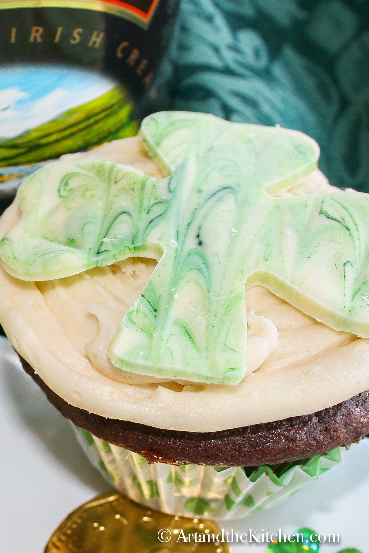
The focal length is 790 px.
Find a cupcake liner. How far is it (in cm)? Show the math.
Position in the image: (202, 481)
Endpoints: (102, 474), (337, 463)
Size in pixels = √((337 − 102)² + (474 − 463)²) = 235 px
True size ≈ 5.3 cm
Depth = focal length × true size ÷ size in pixels = 790 × 5.3 ÷ 235 = 17.8 cm
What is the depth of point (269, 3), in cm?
23.2
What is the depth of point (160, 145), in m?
0.189
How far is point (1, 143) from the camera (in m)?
0.207
